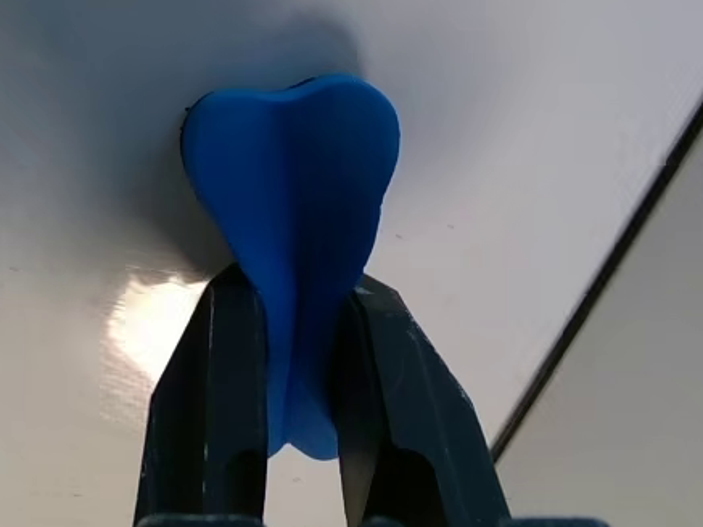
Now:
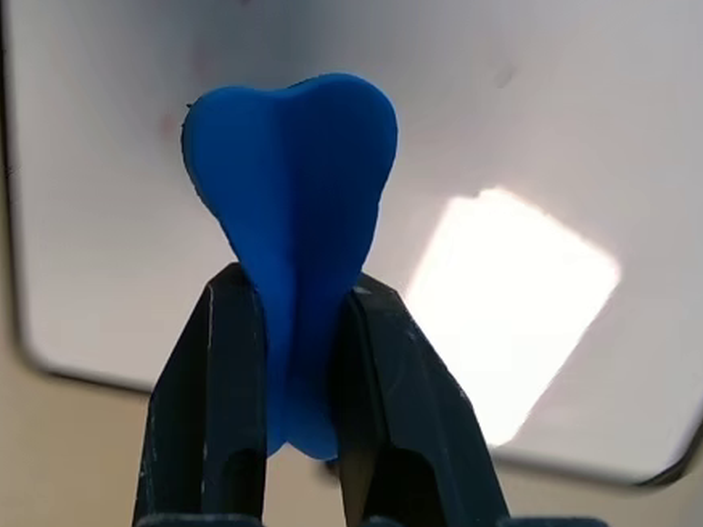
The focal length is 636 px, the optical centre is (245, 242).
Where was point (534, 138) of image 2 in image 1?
hidden
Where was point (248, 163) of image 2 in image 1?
moved
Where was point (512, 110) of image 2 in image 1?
hidden
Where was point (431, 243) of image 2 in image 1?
out of view
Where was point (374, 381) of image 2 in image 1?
on the gripper
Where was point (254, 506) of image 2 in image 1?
on the gripper
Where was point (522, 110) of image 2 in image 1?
hidden
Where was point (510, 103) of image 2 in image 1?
hidden
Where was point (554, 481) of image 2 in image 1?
out of view
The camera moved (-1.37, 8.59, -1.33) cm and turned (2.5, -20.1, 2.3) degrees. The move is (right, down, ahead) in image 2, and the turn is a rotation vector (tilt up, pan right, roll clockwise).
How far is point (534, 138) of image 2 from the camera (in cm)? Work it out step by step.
Match in image 1: hidden, so can't triangulate
Depth by eye ≈ 15.7 cm
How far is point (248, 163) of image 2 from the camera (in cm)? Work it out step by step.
Match in image 1: it moved, so can't triangulate
Depth by eye ≈ 10.1 cm
